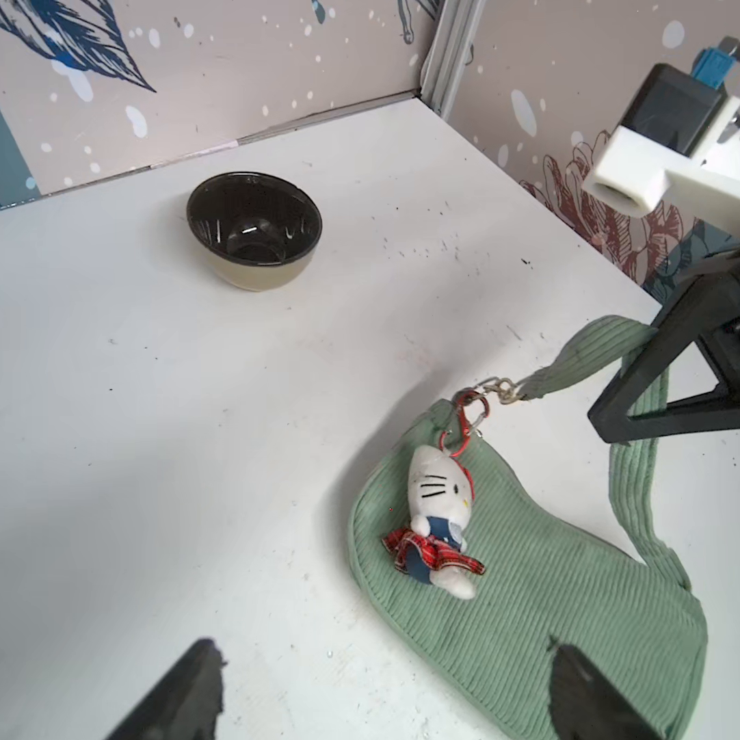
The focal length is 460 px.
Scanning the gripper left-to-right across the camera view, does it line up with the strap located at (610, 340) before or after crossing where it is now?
after
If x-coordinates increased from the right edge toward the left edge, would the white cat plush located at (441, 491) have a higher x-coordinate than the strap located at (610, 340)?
yes
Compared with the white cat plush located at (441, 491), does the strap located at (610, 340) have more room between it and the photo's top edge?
no
